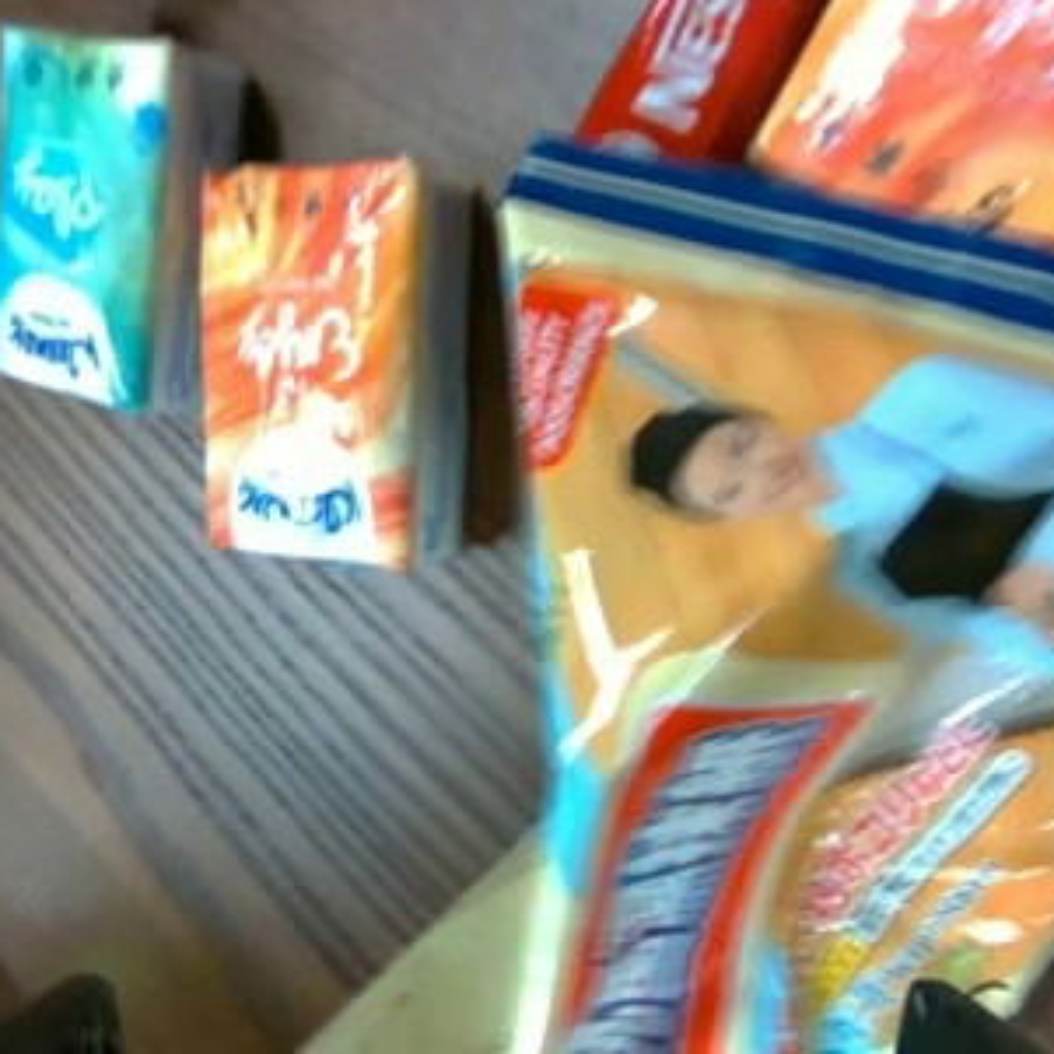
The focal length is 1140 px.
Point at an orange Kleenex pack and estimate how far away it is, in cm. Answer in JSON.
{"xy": [334, 236], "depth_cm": 20.4}
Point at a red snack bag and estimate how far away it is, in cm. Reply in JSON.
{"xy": [684, 96], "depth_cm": 17.8}
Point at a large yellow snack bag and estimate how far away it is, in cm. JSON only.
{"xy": [975, 502], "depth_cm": 14.6}
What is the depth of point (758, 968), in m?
0.188
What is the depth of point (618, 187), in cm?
16.5
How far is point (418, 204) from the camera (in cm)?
20.1
